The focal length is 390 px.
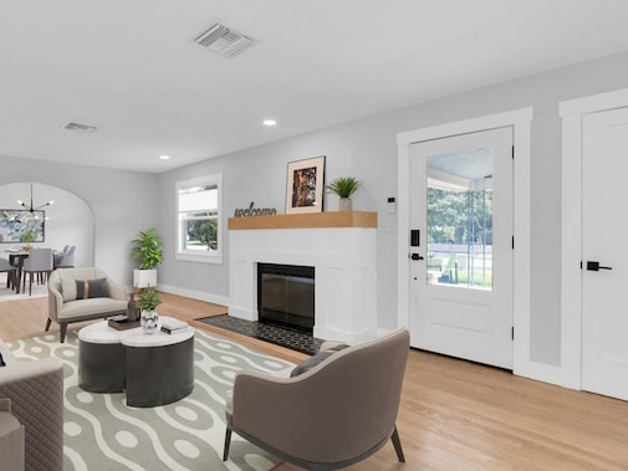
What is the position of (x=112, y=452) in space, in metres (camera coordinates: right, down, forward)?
(-1.10, 1.18, 2.11)

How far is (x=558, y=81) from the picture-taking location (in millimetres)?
3084

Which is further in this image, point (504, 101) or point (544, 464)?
point (504, 101)

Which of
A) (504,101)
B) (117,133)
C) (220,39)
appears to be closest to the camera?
(220,39)

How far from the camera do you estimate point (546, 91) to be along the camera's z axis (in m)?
3.14

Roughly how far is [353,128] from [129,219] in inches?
206

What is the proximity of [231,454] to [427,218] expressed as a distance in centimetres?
270

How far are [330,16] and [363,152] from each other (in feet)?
6.97

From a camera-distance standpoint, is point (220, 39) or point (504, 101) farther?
point (504, 101)

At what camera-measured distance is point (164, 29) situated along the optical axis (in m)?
2.43

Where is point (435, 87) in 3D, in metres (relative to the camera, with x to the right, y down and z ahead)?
(1.08, -1.32, 3.46)

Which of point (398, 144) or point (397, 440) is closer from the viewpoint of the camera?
point (397, 440)

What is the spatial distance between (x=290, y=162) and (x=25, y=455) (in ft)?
13.4

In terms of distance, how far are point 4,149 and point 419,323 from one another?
251 inches

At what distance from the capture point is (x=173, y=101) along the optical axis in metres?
3.77

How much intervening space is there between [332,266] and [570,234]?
2.16m

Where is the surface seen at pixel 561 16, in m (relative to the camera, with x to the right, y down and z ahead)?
(1.49, -1.32, 2.36)

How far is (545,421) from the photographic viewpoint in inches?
98.6

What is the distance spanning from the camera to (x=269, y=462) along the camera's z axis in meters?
2.03

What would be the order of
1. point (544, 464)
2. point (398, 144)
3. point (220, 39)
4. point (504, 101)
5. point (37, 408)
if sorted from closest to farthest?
point (37, 408) < point (544, 464) < point (220, 39) < point (504, 101) < point (398, 144)

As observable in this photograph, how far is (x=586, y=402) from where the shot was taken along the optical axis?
2809mm

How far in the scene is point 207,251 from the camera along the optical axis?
6690 millimetres

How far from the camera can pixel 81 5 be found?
7.06ft
